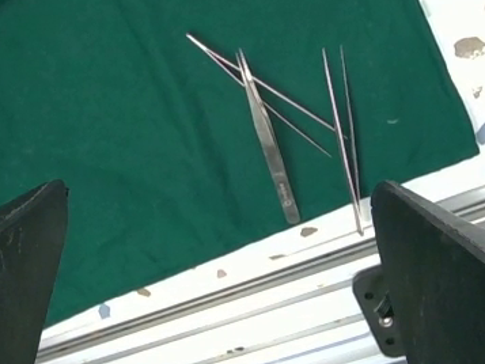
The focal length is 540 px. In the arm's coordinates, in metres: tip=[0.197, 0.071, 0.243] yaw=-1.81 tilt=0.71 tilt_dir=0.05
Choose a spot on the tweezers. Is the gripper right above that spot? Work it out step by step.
Tweezers: pixel (268, 144)
Spot straight below the gripper: (300, 92)
Gap right in the picture ≈ -0.021 m
Gap up in the picture ≈ -0.037 m
Picture right, in the arm's axes = (cos(yaw), sin(yaw)) = (cos(-1.81), sin(-1.81)) = (-0.237, -0.972)
Picture up, in the arm's axes = (-sin(yaw), cos(yaw)) = (0.972, -0.237)
Move = gap right * picture right + gap up * picture up = -0.021 * (-0.237, -0.972) + (-0.037) * (0.972, -0.237) = (-0.031, 0.029) m
Target = tip + move = (0.197, 0.071) + (-0.031, 0.029) = (0.166, 0.100) m
Length of the move = sqrt((-0.031)^2 + 0.029^2) = 0.042 m
Lined up (within 0.02 m)? 0.042 >= 0.02, so no
